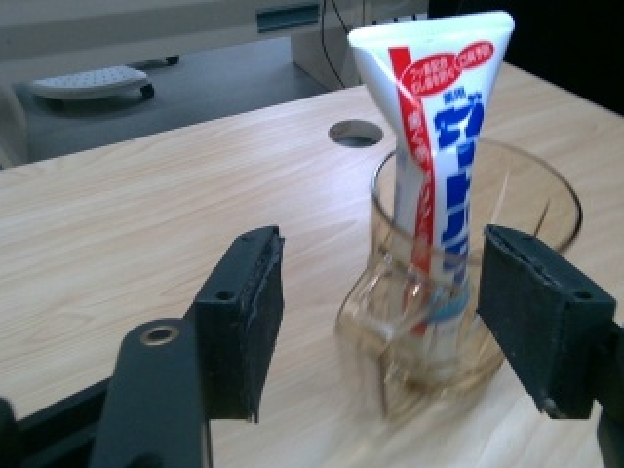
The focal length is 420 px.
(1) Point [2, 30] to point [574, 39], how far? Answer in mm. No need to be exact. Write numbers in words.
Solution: One thousand three hundred fifty-seven millimetres
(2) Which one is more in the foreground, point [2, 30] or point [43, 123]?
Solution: Point [2, 30]
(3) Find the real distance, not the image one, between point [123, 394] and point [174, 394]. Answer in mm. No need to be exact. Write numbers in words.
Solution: Seven millimetres
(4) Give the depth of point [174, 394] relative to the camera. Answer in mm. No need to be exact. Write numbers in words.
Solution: Fifty-five millimetres
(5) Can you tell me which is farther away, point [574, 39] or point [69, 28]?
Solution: Point [69, 28]
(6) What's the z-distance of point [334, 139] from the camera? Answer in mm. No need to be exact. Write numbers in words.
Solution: Three hundred seventy-three millimetres
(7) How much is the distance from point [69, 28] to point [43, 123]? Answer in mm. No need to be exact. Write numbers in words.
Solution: Six hundred eighteen millimetres
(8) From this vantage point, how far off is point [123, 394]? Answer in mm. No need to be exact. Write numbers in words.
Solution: Fifty-six millimetres
